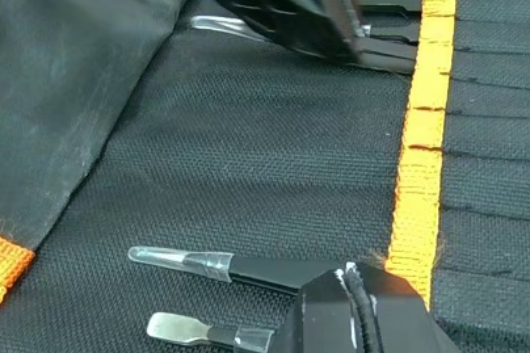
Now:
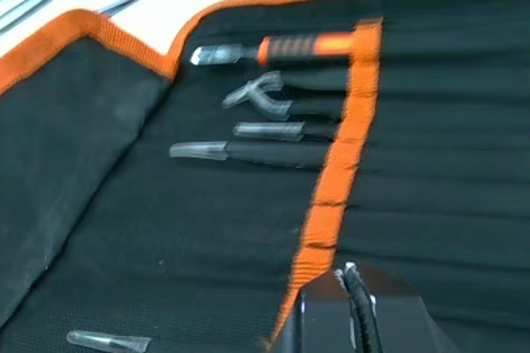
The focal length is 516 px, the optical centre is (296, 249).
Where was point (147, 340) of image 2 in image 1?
[228, 256]
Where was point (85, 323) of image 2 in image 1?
[146, 237]
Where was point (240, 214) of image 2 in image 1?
[318, 113]
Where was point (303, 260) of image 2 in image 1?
[402, 165]
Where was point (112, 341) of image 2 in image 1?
[185, 259]
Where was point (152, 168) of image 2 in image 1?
[199, 64]
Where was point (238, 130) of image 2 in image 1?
hidden
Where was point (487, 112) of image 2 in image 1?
out of view
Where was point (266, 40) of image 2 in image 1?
out of view
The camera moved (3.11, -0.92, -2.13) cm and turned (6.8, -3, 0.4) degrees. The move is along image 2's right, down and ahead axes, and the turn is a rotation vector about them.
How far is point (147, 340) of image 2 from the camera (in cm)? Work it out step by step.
Same point in image 1: (228, 256)
Lens distortion: small
Without the rotation = (228, 256) rotated by (-6.8, 3, -0.4) degrees = (255, 318)
Disparity in x = 255 − 147 = 108 px
Pixels from centre = 255 − 296 = -41 px
Depth = (focal length × move right − pixels from centre × move ahead) ÷ disparity = (516 × 3.11 − (-41) × (-2.13)) ÷ 108 = (1604.76 − 87.33) ÷ 108 = 1517.43 ÷ 108 = 14.1 cm
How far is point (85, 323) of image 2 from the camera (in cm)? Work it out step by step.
Same point in image 1: (146, 237)
Lens distortion: small
Without the rotation = (146, 237) rotated by (-6.8, 3, -0.4) degrees = (174, 299)
Disparity in x = 174 − 85 = 89 px
Pixels from centre = 174 − 296 = -122 px
Depth = (focal length × move right − pixels from centre × move ahead) ÷ disparity = (516 × 3.11 − (-122) × (-2.13)) ÷ 89 = (1604.76 − 259.86) ÷ 89 = 1344.9 ÷ 89 = 15.1 cm
